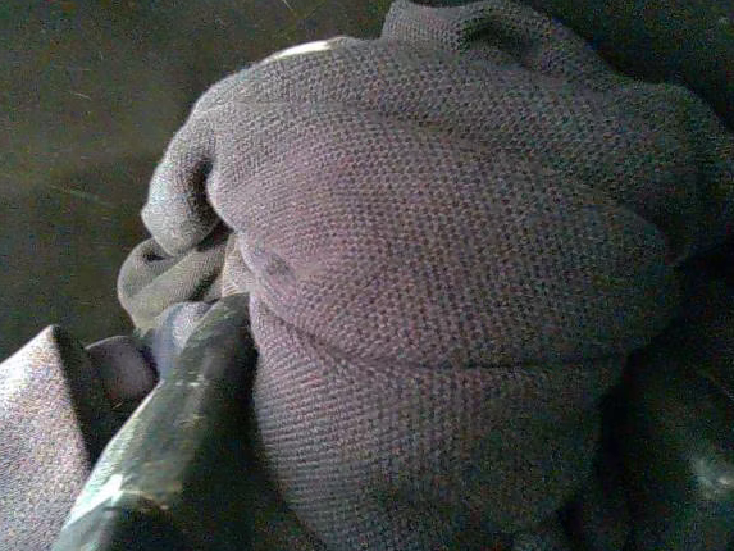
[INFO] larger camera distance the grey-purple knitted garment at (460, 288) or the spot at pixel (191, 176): The spot at pixel (191, 176)
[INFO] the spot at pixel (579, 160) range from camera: 6.1 cm
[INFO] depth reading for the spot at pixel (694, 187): 6.6 cm
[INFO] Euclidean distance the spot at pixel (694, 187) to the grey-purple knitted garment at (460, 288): 3.5 cm
